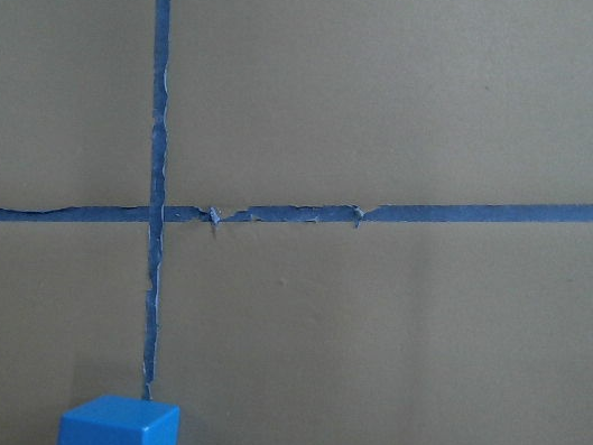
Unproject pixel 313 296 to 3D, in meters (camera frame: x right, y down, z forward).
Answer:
(0.010, 0.044, 0.309)

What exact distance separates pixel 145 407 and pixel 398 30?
0.272 meters

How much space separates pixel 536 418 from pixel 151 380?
0.733 ft

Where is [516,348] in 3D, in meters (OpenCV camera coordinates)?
(0.124, 0.071, 0.293)

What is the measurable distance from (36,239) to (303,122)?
0.187 metres

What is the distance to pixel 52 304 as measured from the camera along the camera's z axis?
327 millimetres

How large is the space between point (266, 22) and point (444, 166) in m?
0.144

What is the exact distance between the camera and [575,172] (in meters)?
0.300

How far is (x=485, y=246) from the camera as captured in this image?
11.85 inches

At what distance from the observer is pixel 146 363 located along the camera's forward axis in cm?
31.5

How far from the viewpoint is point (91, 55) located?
0.343 metres

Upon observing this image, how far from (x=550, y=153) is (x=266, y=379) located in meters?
0.213

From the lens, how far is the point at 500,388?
0.956 feet

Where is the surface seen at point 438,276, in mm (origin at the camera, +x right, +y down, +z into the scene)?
(83, 31, 302)

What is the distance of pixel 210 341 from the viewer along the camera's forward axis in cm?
31.2

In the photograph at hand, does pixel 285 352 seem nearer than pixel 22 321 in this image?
Yes

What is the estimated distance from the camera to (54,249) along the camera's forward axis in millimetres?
331

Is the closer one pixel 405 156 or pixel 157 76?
pixel 405 156

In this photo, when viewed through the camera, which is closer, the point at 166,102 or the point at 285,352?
the point at 285,352

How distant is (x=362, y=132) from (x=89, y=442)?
0.752 ft

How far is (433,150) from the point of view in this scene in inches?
12.23
